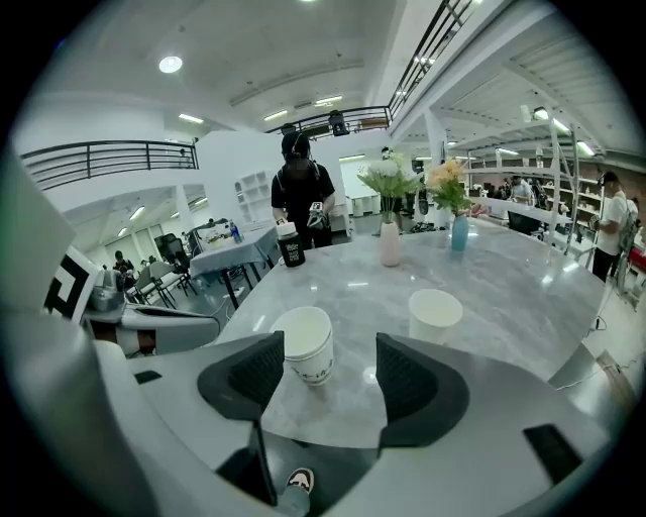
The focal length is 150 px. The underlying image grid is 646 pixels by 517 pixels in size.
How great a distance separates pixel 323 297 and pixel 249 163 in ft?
13.394

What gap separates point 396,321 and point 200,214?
5.291 metres

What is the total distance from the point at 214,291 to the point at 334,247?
257.2 centimetres

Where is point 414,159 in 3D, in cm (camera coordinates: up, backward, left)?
(331.4, -403.1, -287.8)

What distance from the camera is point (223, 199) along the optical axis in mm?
3382

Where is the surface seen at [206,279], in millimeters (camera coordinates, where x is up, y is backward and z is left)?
(-177, -1228, 1135)

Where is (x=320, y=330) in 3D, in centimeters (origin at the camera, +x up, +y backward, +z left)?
(-7.4, -15.2, 0.6)

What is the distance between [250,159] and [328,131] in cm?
265.3

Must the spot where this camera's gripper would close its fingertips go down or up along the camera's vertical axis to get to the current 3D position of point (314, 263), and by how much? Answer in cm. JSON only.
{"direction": "up", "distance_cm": 4.4}

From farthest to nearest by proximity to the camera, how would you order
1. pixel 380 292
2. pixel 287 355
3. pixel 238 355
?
pixel 380 292, pixel 287 355, pixel 238 355

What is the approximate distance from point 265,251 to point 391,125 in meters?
4.859

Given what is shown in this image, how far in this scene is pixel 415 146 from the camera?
153.44 inches

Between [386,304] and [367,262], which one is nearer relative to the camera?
[386,304]

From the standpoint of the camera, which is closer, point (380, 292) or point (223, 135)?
point (380, 292)

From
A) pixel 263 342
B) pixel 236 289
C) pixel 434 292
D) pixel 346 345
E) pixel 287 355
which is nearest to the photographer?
pixel 263 342

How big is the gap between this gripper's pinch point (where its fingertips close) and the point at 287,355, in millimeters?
56

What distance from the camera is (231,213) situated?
350.1 cm

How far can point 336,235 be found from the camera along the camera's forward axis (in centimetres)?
352.2

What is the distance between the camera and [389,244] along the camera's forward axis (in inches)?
15.95

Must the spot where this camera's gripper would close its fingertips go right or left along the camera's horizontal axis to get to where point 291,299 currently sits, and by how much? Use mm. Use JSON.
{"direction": "left", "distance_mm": 82}

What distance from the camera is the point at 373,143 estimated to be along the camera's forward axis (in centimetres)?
391.9

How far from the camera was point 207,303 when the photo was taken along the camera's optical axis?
6.326 feet

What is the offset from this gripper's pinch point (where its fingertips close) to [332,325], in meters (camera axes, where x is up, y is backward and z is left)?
(-0.069, -0.167, -0.019)

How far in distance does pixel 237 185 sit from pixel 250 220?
96.3cm

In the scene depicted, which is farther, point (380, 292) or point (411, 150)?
point (411, 150)

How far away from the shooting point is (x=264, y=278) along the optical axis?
52.0cm

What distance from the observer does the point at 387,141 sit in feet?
12.587
